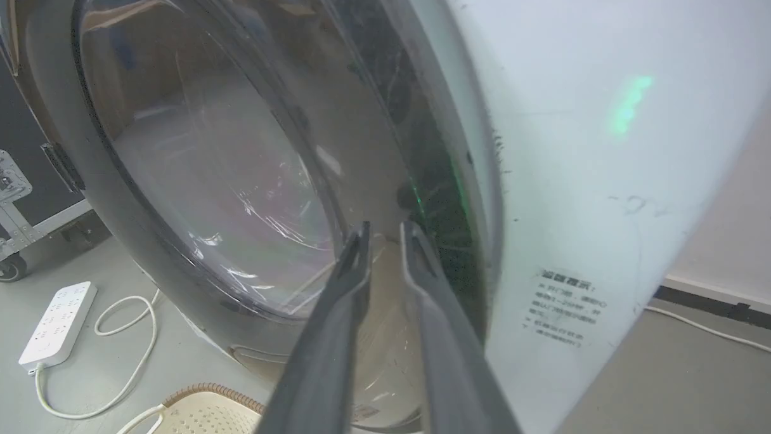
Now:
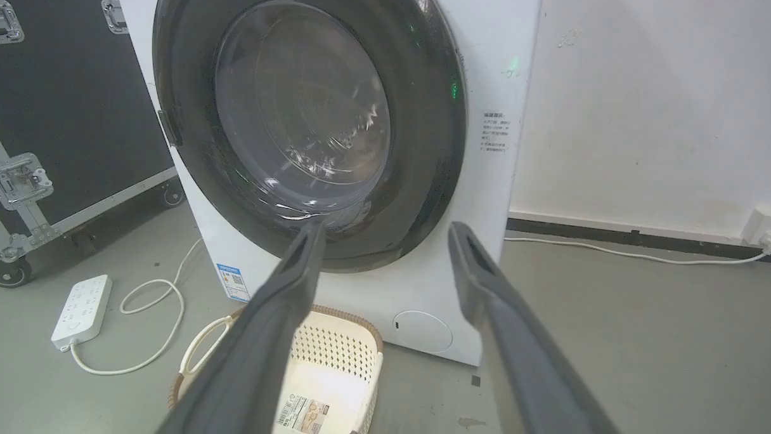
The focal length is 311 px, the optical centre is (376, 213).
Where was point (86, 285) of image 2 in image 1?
[68, 293]
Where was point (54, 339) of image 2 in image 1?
[21, 362]
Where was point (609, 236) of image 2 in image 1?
[698, 303]
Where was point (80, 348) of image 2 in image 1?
[46, 374]
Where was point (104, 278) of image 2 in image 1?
[86, 286]
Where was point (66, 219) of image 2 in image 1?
[49, 219]
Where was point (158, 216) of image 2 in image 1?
hidden
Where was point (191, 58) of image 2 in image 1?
[55, 74]
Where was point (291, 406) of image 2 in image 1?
out of view
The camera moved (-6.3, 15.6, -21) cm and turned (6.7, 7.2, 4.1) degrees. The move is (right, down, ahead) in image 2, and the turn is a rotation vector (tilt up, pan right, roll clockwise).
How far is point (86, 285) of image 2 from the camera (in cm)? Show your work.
In image 1: (68, 293)
Lens distortion: too large to triangulate
Depth by eye ~ 86.6 cm
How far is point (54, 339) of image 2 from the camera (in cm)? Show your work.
In image 1: (21, 362)
Lens distortion: too large to triangulate
Depth by eye ~ 69.6 cm
